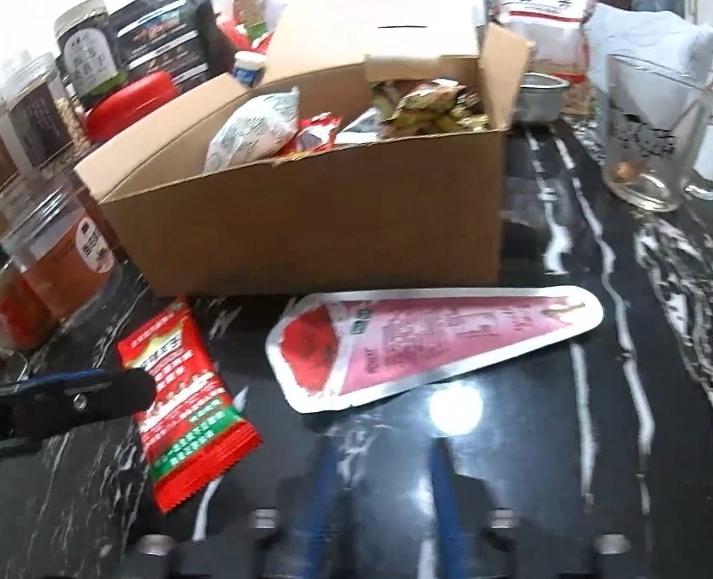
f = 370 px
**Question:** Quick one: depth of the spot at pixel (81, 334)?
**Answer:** 252 millimetres

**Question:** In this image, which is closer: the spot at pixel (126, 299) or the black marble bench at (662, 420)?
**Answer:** the black marble bench at (662, 420)

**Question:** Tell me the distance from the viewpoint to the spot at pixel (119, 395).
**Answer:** 121 millimetres

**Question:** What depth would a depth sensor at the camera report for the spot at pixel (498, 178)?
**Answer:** 138 millimetres

